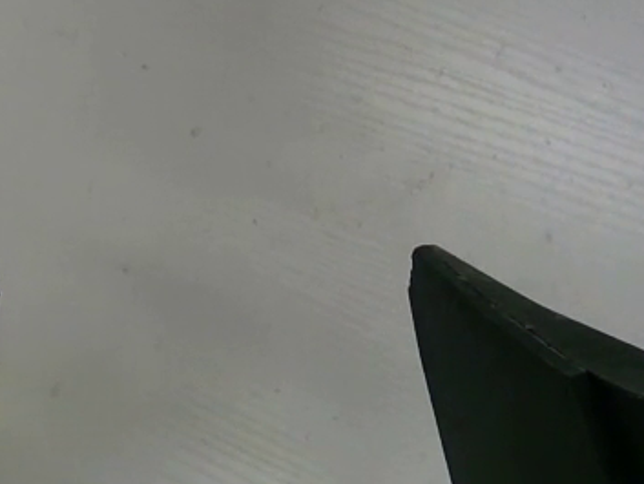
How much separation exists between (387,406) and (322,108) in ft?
0.394

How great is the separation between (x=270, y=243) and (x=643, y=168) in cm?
14.5

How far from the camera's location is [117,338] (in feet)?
0.970

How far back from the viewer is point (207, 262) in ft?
0.963

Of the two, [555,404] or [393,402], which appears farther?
[393,402]

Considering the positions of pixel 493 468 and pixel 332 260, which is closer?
pixel 493 468

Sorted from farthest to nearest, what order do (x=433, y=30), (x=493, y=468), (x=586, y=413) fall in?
(x=433, y=30), (x=493, y=468), (x=586, y=413)

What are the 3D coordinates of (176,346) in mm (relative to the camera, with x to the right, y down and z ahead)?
(-60, 42, 295)

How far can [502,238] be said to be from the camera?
291mm

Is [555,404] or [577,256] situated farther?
[577,256]

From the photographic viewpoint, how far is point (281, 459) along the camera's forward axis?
0.974 feet

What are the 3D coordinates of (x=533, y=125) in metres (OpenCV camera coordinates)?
(0.081, -0.046, 0.289)

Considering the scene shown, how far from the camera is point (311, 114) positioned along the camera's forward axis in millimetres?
290

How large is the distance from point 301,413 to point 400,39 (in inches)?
6.07

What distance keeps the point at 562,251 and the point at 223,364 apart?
140 mm

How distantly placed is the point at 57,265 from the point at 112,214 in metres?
0.032

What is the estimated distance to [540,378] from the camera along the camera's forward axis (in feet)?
0.305

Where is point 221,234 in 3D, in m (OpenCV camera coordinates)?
(-0.041, -0.003, 0.293)

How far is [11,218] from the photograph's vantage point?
11.58 inches

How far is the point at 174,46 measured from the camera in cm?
28.9

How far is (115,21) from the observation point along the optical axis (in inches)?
11.39

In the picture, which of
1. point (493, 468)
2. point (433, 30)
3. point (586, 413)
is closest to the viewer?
point (586, 413)

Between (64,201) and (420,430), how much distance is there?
0.171 m
